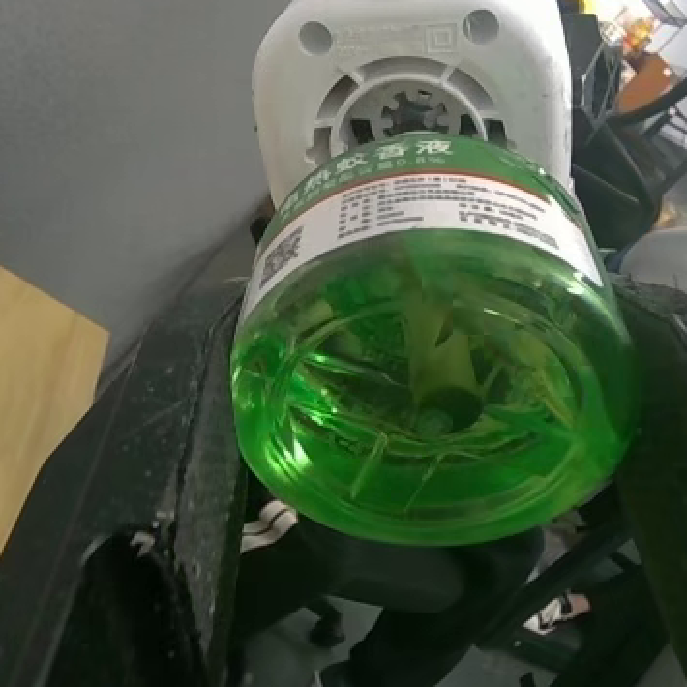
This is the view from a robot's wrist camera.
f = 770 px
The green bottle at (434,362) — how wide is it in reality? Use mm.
About 39 mm across.
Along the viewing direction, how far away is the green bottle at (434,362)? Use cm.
Roughly 8.0 cm from the viewpoint.
